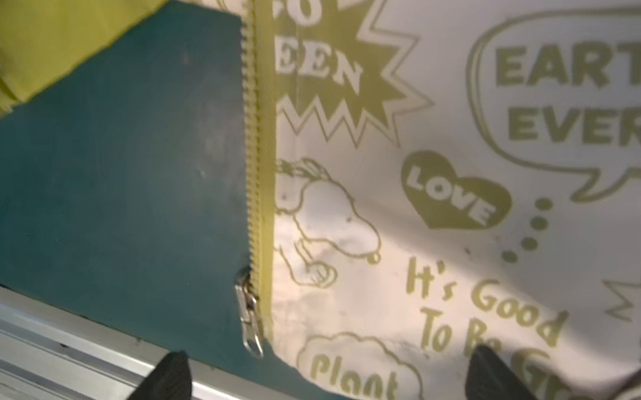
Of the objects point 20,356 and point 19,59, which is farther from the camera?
point 20,356

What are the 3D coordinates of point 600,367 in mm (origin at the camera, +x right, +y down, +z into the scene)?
(79, 44, 120)

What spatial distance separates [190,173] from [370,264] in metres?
0.076

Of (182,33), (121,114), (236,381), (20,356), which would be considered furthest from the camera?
(20,356)

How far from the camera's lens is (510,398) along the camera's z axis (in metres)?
0.081

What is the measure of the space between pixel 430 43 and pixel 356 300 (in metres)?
0.085

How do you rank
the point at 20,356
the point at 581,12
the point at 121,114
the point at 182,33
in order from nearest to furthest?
1. the point at 581,12
2. the point at 182,33
3. the point at 121,114
4. the point at 20,356

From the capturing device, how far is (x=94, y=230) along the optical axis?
182 mm

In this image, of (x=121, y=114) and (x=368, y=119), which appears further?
(x=121, y=114)

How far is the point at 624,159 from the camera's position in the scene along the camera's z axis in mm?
93

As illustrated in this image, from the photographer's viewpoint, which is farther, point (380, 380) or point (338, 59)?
point (380, 380)

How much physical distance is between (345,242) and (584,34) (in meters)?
0.085

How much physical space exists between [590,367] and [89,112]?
0.191m

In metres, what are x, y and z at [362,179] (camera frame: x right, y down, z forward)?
(0.013, -0.007, 0.121)

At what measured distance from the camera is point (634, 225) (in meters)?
0.100

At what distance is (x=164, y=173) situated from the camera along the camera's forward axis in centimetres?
15.8

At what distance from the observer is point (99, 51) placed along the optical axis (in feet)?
0.467

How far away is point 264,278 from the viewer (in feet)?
0.498

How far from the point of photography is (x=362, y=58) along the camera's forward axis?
0.335ft

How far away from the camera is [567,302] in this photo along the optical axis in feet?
0.379

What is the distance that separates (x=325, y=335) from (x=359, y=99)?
8.4 centimetres

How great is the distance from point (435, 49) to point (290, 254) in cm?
8.1

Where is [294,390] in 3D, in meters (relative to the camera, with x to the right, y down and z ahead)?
(-0.011, 0.077, 0.187)
